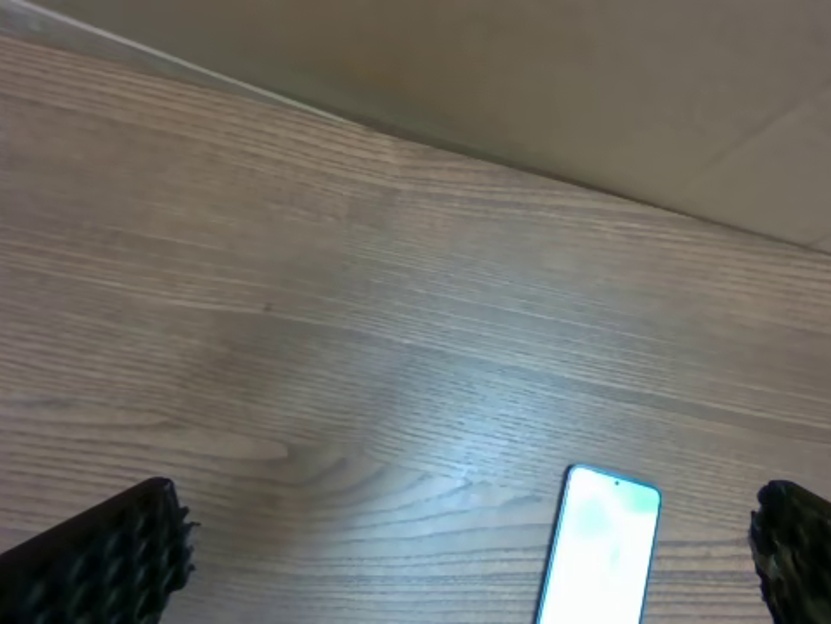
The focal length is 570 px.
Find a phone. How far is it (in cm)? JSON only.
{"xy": [601, 553], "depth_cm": 40.7}
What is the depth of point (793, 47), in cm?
29.2
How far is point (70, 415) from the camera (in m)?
0.371
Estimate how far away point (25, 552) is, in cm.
6.9
